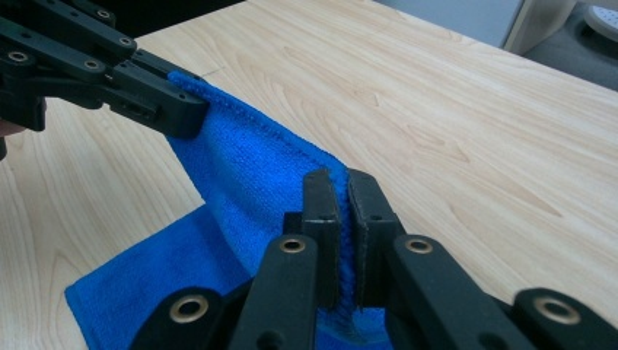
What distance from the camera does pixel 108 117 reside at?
31.5 centimetres

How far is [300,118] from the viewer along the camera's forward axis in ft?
0.991

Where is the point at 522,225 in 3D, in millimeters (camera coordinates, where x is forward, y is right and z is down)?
(218, 148, 35)

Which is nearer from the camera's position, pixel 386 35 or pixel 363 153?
pixel 363 153

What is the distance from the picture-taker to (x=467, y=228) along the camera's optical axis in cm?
21.9

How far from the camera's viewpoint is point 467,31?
1395 millimetres

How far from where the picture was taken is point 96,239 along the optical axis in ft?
0.736

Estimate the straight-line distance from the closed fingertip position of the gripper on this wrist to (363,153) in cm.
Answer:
16.3

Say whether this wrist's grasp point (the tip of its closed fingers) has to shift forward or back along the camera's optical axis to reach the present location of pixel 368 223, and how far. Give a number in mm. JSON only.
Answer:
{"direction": "back", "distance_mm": 37}

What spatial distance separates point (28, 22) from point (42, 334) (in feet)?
0.558

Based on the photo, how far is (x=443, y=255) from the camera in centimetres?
6.5

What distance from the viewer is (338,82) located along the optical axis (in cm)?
33.9

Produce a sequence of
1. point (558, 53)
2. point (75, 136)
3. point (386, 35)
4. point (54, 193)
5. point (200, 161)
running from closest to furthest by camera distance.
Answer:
point (200, 161) → point (54, 193) → point (75, 136) → point (386, 35) → point (558, 53)

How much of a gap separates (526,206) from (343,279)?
0.208m

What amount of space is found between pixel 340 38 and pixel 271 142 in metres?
0.328

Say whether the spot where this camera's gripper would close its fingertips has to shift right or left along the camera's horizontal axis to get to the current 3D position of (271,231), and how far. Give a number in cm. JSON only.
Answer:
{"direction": "left", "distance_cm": 2.1}

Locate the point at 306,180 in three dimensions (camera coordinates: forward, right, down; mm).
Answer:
(97, 0, 2)

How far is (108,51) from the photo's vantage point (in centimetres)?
15.3

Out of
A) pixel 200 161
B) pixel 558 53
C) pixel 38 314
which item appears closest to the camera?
pixel 200 161

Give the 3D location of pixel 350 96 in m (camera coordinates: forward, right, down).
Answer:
(0.320, 0.043, -0.078)

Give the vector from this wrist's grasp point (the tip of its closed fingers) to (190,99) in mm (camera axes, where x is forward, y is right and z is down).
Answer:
(20, -58, -38)

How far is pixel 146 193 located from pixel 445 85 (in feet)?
0.989

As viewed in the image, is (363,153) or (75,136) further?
(75,136)

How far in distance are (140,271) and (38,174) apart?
0.506 ft

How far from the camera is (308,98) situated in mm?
322

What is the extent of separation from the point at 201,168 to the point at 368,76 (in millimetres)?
248
